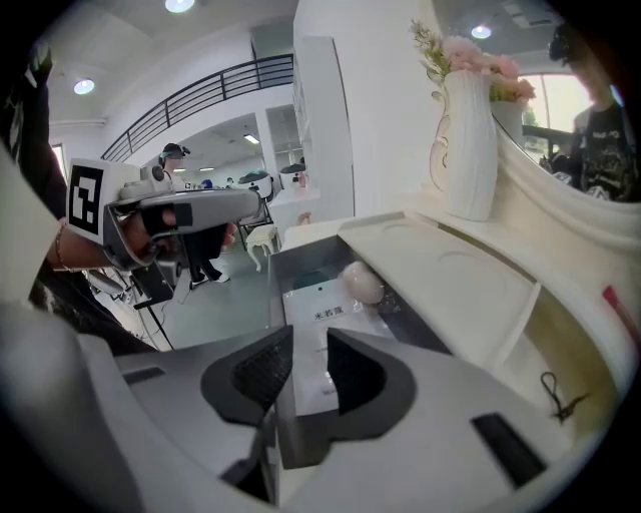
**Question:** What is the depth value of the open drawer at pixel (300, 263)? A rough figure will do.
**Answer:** Its depth is about 25 centimetres.

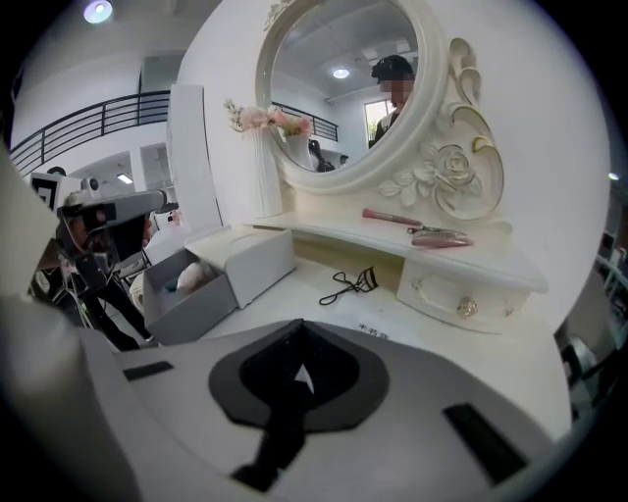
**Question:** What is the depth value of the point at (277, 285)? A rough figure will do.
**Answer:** Its depth is about 25 centimetres.

